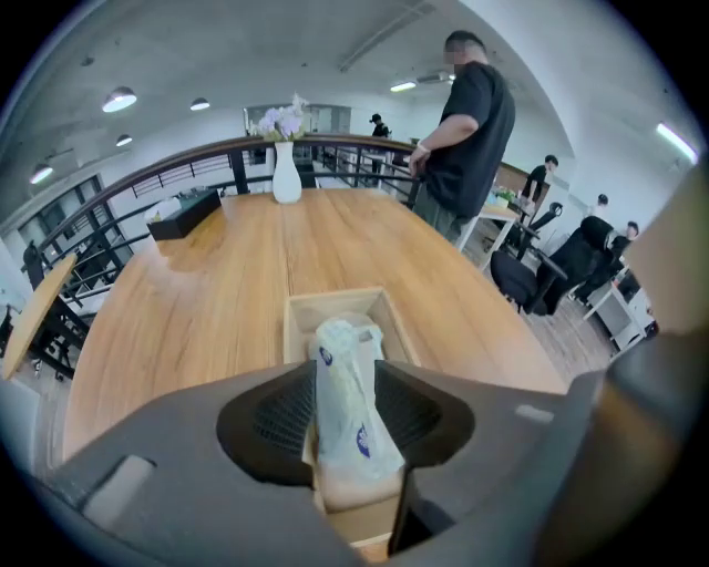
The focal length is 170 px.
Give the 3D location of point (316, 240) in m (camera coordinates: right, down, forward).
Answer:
(-0.088, -0.101, 0.399)

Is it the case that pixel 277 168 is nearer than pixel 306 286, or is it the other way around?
pixel 306 286

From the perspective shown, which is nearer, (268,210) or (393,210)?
(268,210)

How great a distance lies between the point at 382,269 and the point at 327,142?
85.8 cm

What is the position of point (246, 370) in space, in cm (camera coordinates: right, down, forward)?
(-13.8, 11.6, 18.3)

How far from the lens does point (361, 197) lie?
662 mm

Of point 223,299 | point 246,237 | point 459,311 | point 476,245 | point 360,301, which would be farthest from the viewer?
point 476,245

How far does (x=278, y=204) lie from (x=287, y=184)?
0.258 feet

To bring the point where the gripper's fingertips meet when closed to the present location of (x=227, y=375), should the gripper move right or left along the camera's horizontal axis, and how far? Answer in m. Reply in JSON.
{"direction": "left", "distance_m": 0.170}

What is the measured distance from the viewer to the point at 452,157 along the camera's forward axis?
1.749 ft

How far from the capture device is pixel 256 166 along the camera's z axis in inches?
187.05

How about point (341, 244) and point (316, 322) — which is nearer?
point (316, 322)

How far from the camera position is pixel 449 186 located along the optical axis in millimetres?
601

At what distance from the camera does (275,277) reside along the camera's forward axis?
30.2cm

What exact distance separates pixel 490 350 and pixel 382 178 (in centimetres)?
112.4

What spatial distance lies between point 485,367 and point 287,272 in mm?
386

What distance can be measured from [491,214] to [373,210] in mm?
1092

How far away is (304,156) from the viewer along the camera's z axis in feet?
19.30

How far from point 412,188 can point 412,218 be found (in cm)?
94.4

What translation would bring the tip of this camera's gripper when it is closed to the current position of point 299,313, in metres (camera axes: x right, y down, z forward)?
(-0.071, -0.015, 0.083)

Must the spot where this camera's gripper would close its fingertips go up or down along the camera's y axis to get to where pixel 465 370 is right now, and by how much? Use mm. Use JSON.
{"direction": "down", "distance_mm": 80}

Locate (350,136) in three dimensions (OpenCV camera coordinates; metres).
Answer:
(-0.010, -0.815, 0.766)

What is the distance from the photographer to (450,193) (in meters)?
0.61

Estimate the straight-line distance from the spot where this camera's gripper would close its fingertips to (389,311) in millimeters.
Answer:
79

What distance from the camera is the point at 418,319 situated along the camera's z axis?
0.27 metres

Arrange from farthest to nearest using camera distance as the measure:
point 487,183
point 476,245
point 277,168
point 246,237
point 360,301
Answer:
point 476,245 > point 487,183 > point 277,168 > point 246,237 > point 360,301

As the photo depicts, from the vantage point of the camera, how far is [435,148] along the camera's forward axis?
564 millimetres
